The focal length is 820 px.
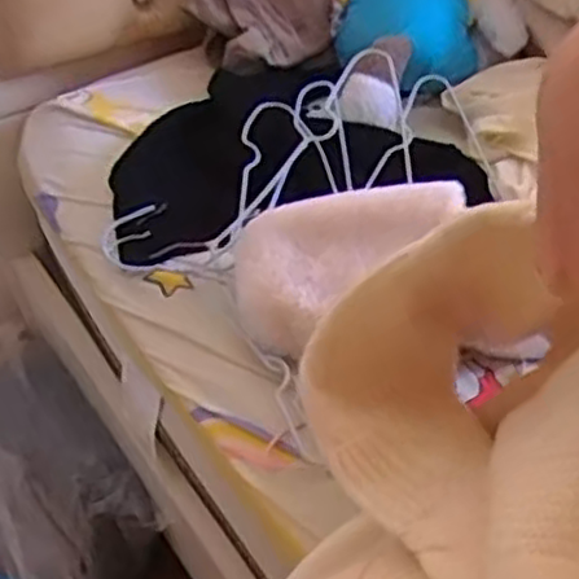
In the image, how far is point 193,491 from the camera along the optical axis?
72.5 centimetres

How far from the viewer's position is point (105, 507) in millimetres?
901

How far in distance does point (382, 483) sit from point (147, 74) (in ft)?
1.991

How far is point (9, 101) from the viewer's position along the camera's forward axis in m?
0.935

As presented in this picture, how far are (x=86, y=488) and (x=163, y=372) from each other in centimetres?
33.3

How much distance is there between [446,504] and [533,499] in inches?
2.82

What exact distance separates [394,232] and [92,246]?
0.913ft

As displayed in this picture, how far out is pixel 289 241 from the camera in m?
0.622

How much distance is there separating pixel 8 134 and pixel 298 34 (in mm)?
336

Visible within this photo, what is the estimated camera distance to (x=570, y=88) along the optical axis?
31.9 cm

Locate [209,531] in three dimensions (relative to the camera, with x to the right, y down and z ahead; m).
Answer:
(-0.069, 0.214, 0.721)

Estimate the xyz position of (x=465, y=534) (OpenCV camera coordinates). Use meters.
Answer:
(0.088, 0.122, 0.392)

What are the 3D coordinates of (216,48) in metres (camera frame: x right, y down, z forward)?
(-0.071, -0.249, 0.899)

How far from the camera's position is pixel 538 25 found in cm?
82.9

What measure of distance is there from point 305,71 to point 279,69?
0.099ft

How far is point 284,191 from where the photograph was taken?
720mm

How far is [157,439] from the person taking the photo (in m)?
0.774

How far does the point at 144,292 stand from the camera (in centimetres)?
69.9
